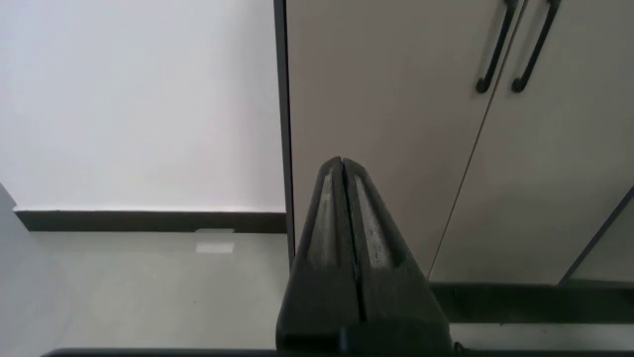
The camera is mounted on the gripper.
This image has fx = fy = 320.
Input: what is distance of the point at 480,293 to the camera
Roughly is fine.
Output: About 51 cm.
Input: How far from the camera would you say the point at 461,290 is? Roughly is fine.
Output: Looks like 50 cm.
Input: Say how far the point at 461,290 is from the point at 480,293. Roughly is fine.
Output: Somewhere around 3 cm.
